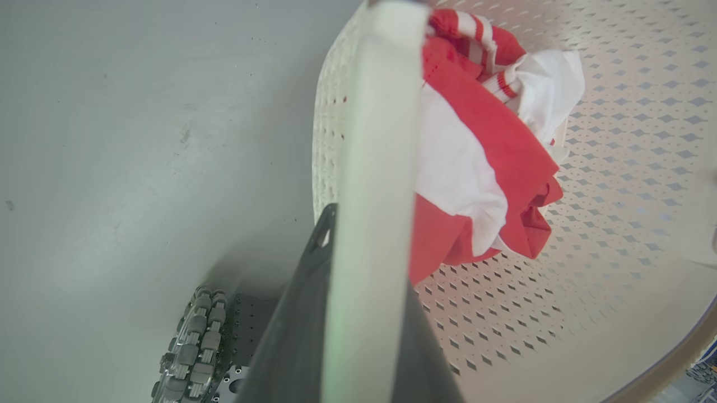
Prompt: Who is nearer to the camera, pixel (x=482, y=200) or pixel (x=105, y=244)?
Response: pixel (x=482, y=200)

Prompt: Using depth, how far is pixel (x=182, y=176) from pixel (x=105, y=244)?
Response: about 4.1 inches

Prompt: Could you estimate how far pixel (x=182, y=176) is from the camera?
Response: about 10.7 inches

